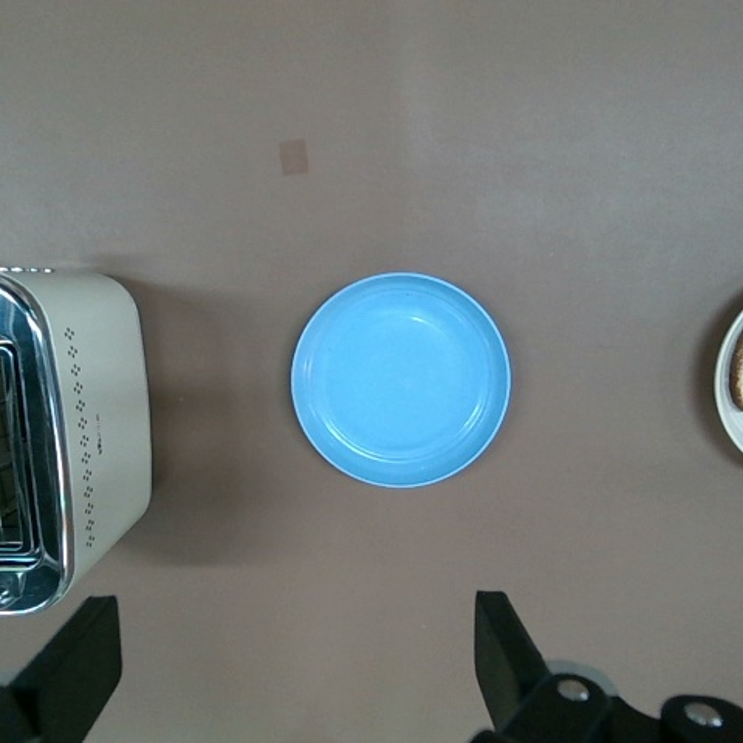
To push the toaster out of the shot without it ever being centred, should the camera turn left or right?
Right.
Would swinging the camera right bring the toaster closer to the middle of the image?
No.
